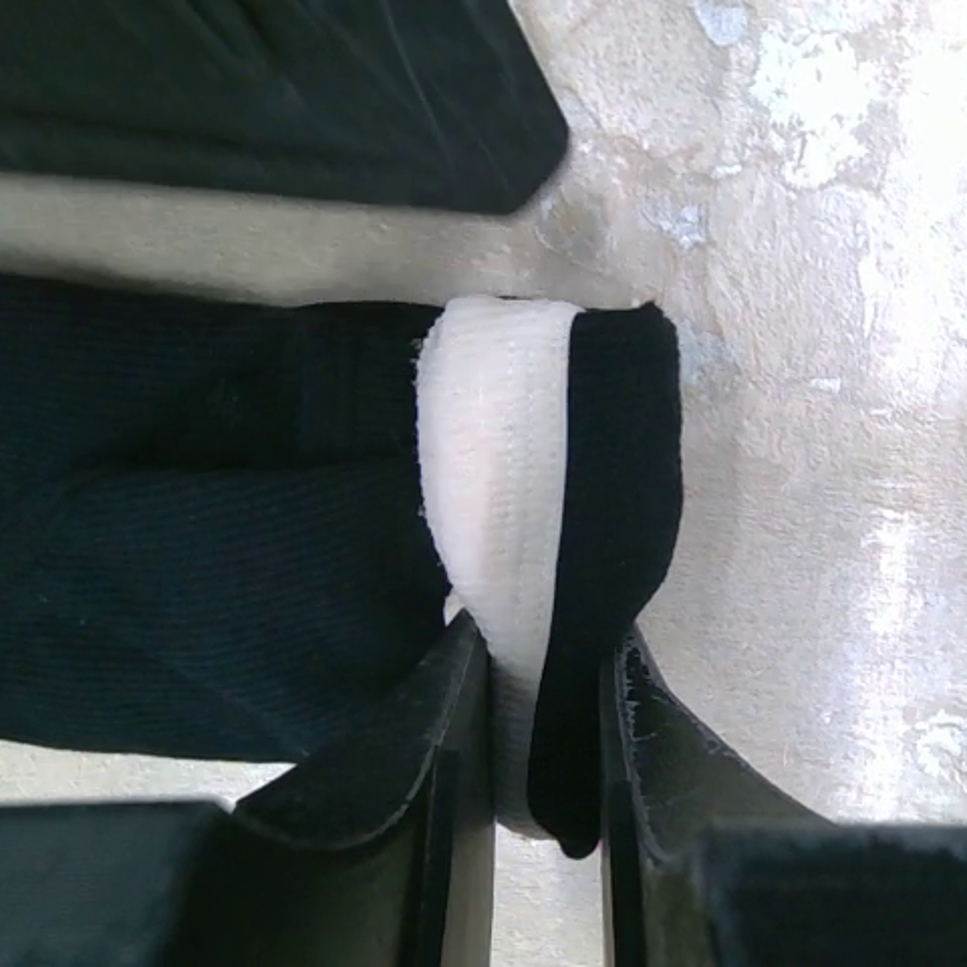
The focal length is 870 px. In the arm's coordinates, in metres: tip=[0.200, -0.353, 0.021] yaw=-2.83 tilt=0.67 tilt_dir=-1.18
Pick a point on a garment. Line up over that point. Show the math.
Garment: at (87, 542)
Where the gripper would land: (564, 606)
Gap right in the image: about -0.078 m
Gap up in the image: about 0.015 m
Image right, in the arm's axes = (cos(yaw), sin(yaw)) = (cos(-2.83), sin(-2.83)) = (-0.952, -0.307)
Image up, in the arm's axes = (-sin(yaw), cos(yaw)) = (0.307, -0.952)
Move = gap right * image right + gap up * image up = -0.078 * (-0.952, -0.307) + 0.015 * (0.307, -0.952) = (0.079, 0.010) m
New position = tip + move = (0.200, -0.353) + (0.079, 0.010) = (0.279, -0.343) m
Length of the move = sqrt(0.079^2 + 0.010^2) = 0.080 m
Already lined up (within 0.02 m)? 0.080 >= 0.02, so no
